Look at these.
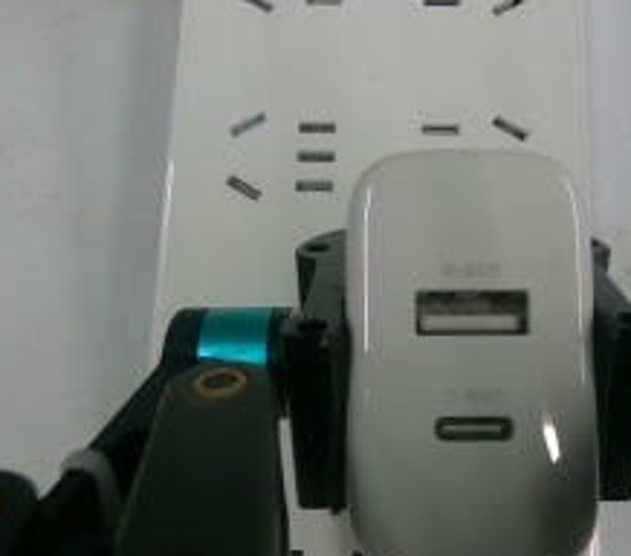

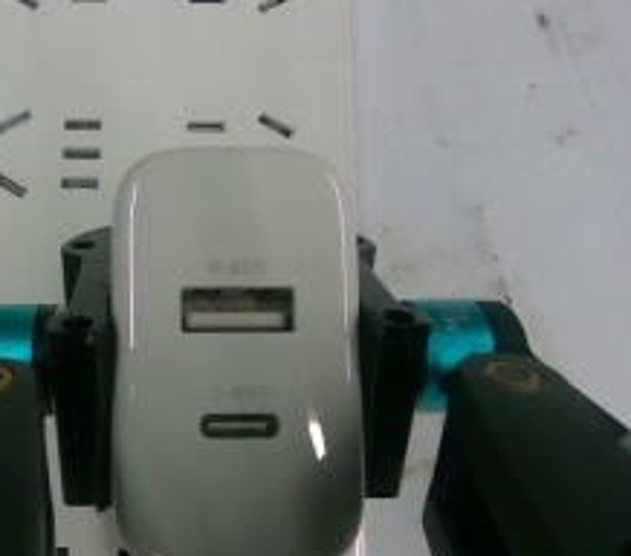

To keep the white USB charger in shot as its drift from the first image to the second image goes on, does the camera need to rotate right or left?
Left.
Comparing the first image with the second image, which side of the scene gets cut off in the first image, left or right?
Right.
